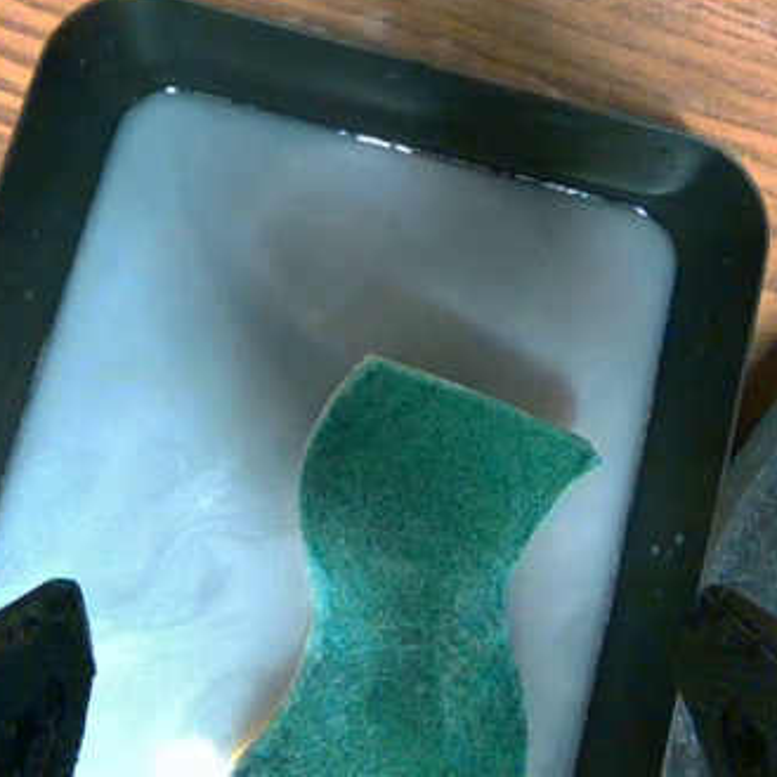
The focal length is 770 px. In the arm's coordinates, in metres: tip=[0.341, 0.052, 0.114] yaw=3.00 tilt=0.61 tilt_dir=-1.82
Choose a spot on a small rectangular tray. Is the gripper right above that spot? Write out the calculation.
Small rectangular tray: pixel (142, 43)
Spot straight below the gripper: (356, 549)
Gap right in the image ~ -0.059 m
Gap up in the image ~ 0.131 m
Image right, in the arm's axes = (cos(yaw), sin(yaw)) = (cos(3.00), sin(3.00)) = (-0.990, 0.141)
Image up, in the arm's axes = (-sin(yaw), cos(yaw)) = (-0.141, -0.990)
Move = gap right * image right + gap up * image up = -0.059 * (-0.990, 0.141) + 0.131 * (-0.141, -0.990) = (0.040, -0.138) m
Goal = tip + move = (0.341, 0.052) + (0.040, -0.138) = (0.381, -0.086) m
Length of the move = sqrt(0.040**2 + (-0.138)**2) = 0.144 m
Lined up (within 0.02 m)? 0.144 >= 0.02, so no
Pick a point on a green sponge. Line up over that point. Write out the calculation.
Green sponge: pixel (438, 471)
Spot straight below the gripper: (356, 549)
Gap right in the image ~ 0.020 m
Gap up in the image ~ 0.018 m
Image right, in the arm's axes = (cos(yaw), sin(yaw)) = (cos(3.00), sin(3.00)) = (-0.990, 0.141)
Image up, in the arm's axes = (-sin(yaw), cos(yaw)) = (-0.141, -0.990)
Move = gap right * image right + gap up * image up = 0.020 * (-0.990, 0.141) + 0.018 * (-0.141, -0.990) = (-0.022, -0.015) m
Goal = tip + move = (0.341, 0.052) + (-0.022, -0.015) = (0.319, 0.037) m
Length of the move = sqrt((-0.022)**2 + (-0.015)**2) = 0.027 m
Lined up before the move (within 0.02 m)? 0.027 >= 0.02, so no
